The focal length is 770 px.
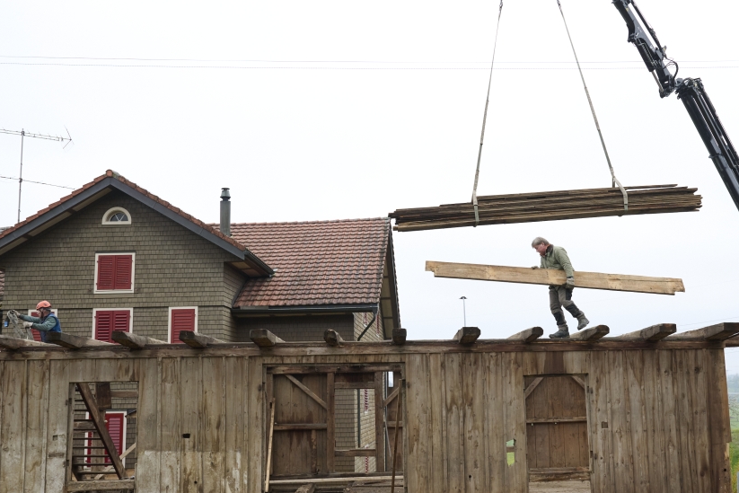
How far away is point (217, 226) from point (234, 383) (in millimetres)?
12941

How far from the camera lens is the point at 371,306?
19.1 m

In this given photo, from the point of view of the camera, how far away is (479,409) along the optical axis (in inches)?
429

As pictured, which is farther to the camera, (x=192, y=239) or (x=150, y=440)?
(x=192, y=239)

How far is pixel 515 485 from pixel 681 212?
439 cm

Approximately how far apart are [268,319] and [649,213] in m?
12.4

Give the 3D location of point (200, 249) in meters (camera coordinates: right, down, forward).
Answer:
(-4.19, 0.09, 19.77)

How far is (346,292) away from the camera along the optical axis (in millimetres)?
19431

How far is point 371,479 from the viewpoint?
14855 mm

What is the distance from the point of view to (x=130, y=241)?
20193 millimetres

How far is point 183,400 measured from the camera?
11118 mm

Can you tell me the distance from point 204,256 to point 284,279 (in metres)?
2.18

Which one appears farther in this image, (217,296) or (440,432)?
(217,296)

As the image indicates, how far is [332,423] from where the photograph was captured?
17.2 m

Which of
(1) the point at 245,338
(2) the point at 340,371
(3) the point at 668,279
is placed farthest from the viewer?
(1) the point at 245,338

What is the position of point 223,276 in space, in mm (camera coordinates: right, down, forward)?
(-3613, 755, 19597)

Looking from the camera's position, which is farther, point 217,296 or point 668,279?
point 217,296

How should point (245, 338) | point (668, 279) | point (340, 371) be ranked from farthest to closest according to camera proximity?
point (245, 338) → point (340, 371) → point (668, 279)

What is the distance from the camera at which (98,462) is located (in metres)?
15.8

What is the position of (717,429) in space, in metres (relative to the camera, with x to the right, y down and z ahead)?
(4.93, 2.60, 10.53)

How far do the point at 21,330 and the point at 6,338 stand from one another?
5392 mm

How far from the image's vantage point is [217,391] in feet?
36.4

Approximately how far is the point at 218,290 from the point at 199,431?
28.6 ft
